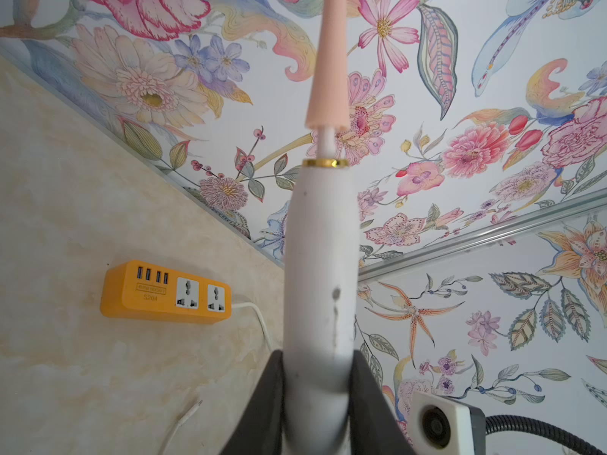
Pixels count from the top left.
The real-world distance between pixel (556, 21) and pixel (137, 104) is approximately 54.3 centimetres.
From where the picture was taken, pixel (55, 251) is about 25.1 centimetres away.
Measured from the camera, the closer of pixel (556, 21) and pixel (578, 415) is pixel (556, 21).
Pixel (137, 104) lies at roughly 33.4 centimetres from the camera.
